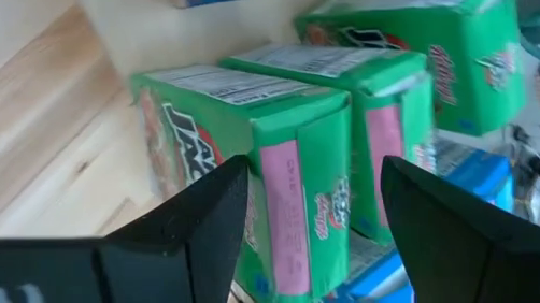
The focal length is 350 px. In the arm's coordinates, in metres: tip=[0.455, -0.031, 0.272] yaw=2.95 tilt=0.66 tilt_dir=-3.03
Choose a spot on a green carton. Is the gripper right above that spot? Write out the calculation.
Green carton: at (259, 174)
Going straight down, the gripper lands at: (305, 166)
Gap right in the image ~ -0.015 m
Gap up in the image ~ 0.000 m
Image right, in the arm's axes = (cos(yaw), sin(yaw)) = (cos(2.95), sin(2.95)) = (-0.982, 0.190)
Image up, in the arm's axes = (-sin(yaw), cos(yaw)) = (-0.190, -0.982)
Move = gap right * image right + gap up * image up = -0.015 * (-0.982, 0.190) + 0.000 * (-0.190, -0.982) = (0.015, -0.003) m
Goal = tip + move = (0.455, -0.031) + (0.015, -0.003) = (0.470, -0.034) m
Length of the move = sqrt(0.015**2 + (-0.003)**2) = 0.015 m
Lined up (within 0.02 m)? 0.015 < 0.02, so yes
